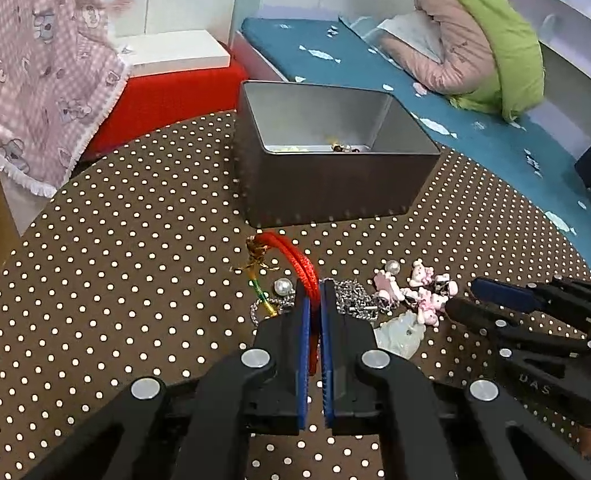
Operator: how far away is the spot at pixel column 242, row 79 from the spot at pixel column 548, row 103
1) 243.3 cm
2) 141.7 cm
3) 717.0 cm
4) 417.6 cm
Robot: 2
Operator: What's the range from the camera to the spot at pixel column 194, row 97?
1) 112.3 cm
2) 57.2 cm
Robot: 1
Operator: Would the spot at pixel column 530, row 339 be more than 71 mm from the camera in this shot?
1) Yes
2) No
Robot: 1
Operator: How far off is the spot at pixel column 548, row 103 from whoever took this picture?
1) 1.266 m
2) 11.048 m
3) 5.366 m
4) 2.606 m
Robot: 1
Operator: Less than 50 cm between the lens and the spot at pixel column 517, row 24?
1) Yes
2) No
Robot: 2
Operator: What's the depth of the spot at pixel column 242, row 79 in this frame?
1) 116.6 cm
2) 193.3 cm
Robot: 1
